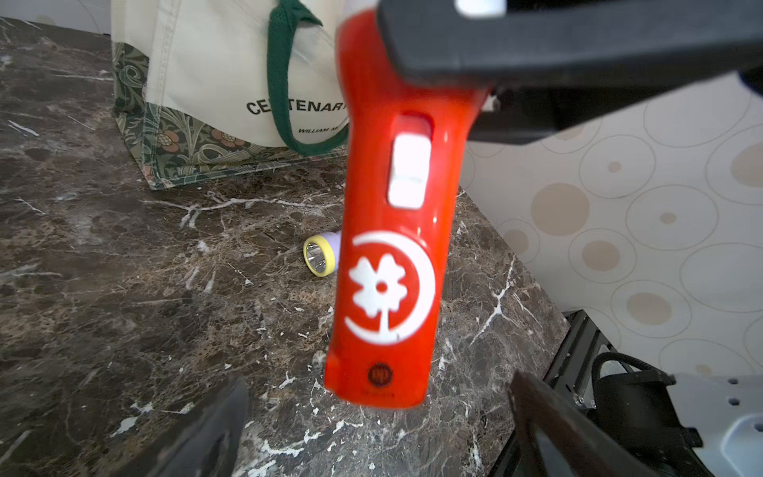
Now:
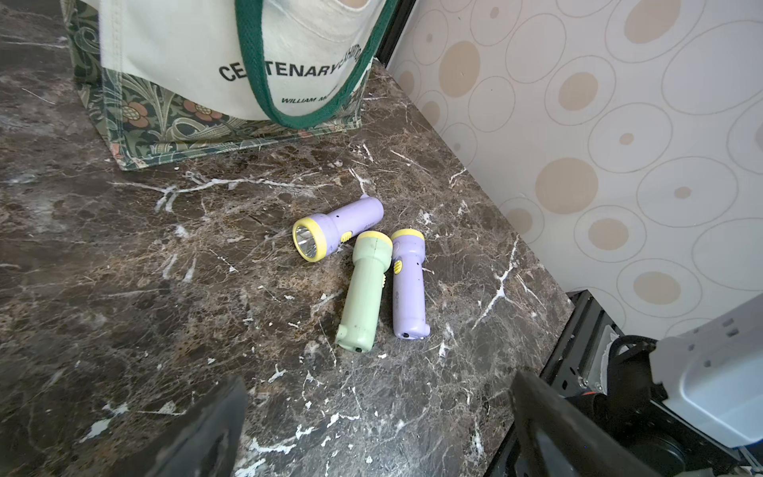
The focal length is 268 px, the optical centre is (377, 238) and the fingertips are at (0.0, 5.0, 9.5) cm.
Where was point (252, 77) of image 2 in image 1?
[276, 112]
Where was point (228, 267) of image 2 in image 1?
[244, 279]
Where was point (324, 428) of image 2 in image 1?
[330, 434]
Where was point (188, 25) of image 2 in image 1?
[224, 69]
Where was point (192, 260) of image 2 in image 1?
[212, 272]
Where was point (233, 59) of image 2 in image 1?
[260, 97]
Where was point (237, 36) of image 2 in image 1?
[266, 79]
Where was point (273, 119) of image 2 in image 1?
[290, 147]
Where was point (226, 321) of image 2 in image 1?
[242, 330]
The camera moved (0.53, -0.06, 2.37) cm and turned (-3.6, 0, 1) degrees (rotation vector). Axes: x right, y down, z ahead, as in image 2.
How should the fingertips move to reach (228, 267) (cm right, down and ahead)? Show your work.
Match in image 1: (244, 279)
Lens distortion: small
Corrected for the turn = (244, 279) rotated by (3.6, 0, -1) degrees = (246, 264)
Shift in x = 246 - 228 = 18 px
Pixels from centre = 246 - 377 = -131 px
Depth = (focal length * move right - pixels from centre * move ahead) / shift = (268 * 0.53 - (-131) * 2.37) / 18 = (142.04 - (-310.47)) / 18 = 452.51 / 18 = 25.1 cm
Right of the camera: about -14.0 cm
Down from the camera: about 2.5 cm
Offset = (right, down, depth) - fingertips = (-14.0, 2.5, 25.1) - (0.0, 5.0, 9.5) = (-14.0, -2.5, 15.6) cm
Would closing now pinch that exact spot? no
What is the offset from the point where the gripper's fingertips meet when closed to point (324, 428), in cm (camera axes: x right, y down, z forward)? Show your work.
Match in image 1: (330, 434)
Lens distortion: small
Corrected for the turn = (330, 434) rotated by (3.6, 0, -1) degrees = (335, 410)
Shift in y = 410 - 428 = -18 px
Pixels from centre = 410 - 238 = 172 px
Depth = (focal length * move down - pixels from centre * move ahead) / shift = (268 * (-0.06) - 172 * 2.37) / (-18) = (-16.08 - 407.64) / (-18) = -423.72 / (-18) = 23.5 cm
Right of the camera: about -4.7 cm
Down from the camera: about 15.6 cm
Offset = (right, down, depth) - fingertips = (-4.7, 15.6, 23.5) - (0.0, 5.0, 9.5) = (-4.7, 10.6, 14.0) cm
Would closing now pinch that exact spot? no
